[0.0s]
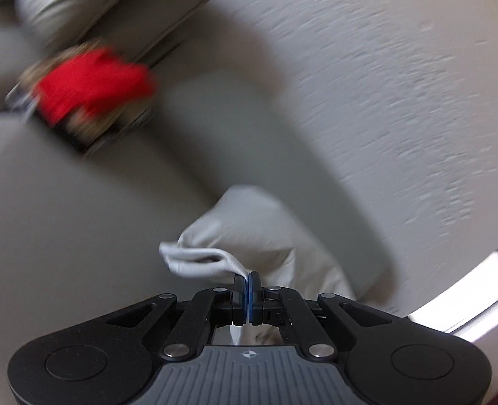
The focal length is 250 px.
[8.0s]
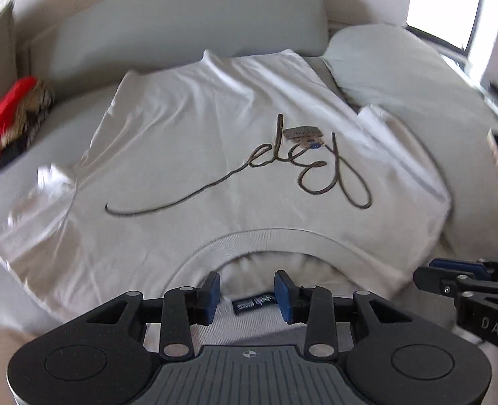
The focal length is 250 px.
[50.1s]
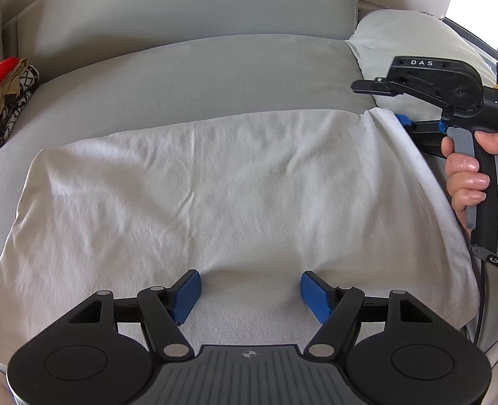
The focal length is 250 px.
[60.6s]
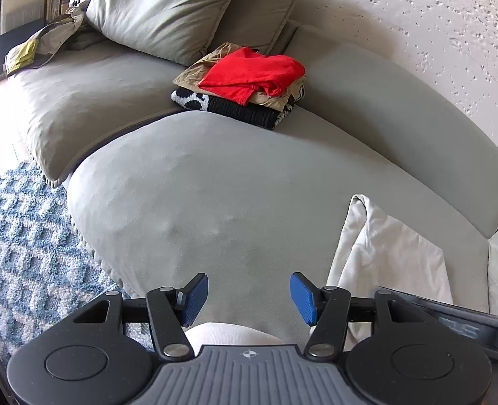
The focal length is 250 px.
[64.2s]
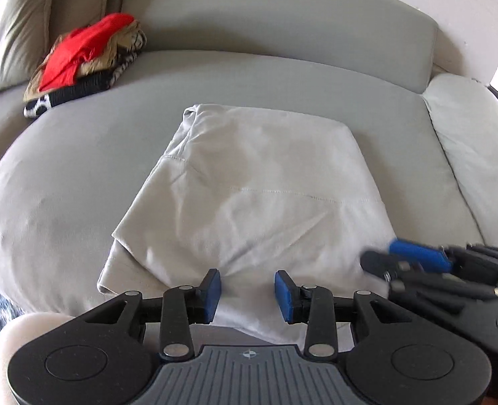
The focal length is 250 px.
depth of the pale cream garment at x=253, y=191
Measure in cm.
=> 20.1 cm
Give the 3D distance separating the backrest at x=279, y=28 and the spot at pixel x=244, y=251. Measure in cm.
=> 57.9 cm
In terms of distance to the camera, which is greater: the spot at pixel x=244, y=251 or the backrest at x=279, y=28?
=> the backrest at x=279, y=28
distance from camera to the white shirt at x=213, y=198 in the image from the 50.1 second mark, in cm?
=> 19.3 cm
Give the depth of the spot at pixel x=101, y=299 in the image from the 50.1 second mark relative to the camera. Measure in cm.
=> 8.0 cm
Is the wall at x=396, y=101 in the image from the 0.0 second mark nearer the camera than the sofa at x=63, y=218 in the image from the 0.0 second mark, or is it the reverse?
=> the sofa
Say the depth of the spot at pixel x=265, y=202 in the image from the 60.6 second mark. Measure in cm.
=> 32.6 cm
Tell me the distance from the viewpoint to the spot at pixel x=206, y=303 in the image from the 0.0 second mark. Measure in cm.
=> 8.9 cm
